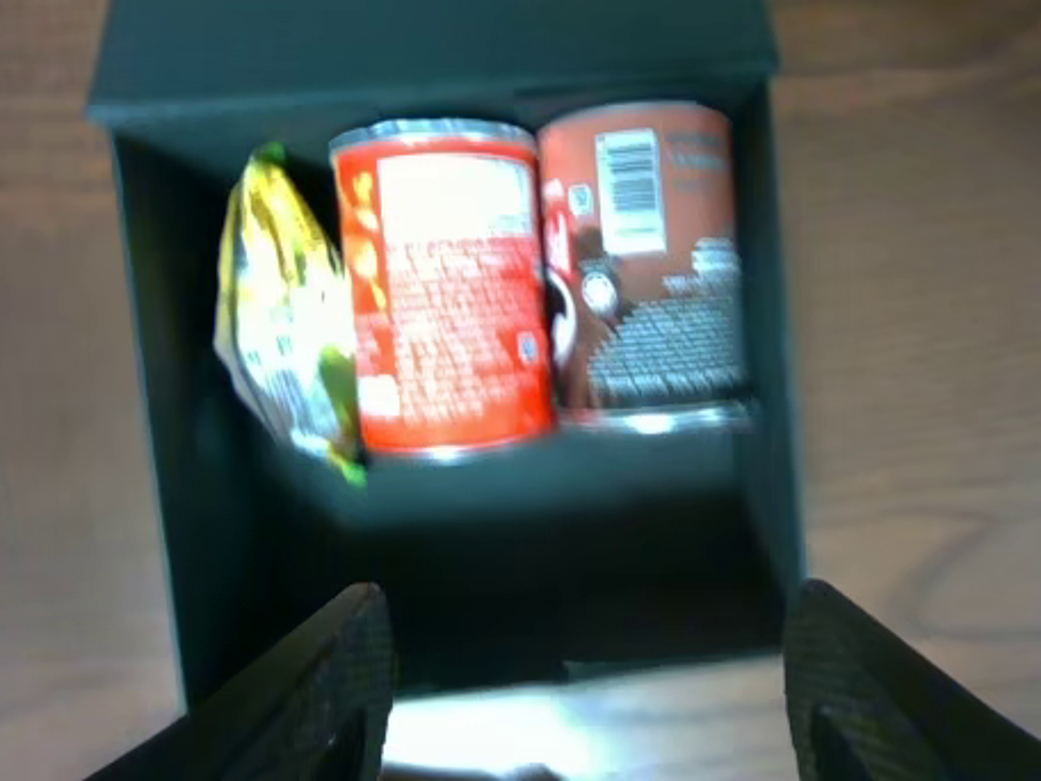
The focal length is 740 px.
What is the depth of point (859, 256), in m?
0.310
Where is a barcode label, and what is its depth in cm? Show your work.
Pixel: (628, 179)
Edges: (624, 131), (635, 251)
Size in pixels = √((635 − 624)² + (251 − 131)²) = 121 px
Real size ≈ 3.8 cm
Distance from the camera = focal length × real size / size in pixels = 740 × 3.8 / 121 = 23.2 cm
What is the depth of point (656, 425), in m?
0.235
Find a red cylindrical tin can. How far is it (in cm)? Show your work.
Pixel: (432, 174)
Edges: (431, 119), (453, 453)
Size in pixels = √((453 − 431)² + (453 − 119)²) = 335 px
Real size ≈ 10.4 cm
Distance from the camera = focal length × real size / size in pixels = 740 × 10.4 / 335 = 23.0 cm
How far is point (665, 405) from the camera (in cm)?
23.4
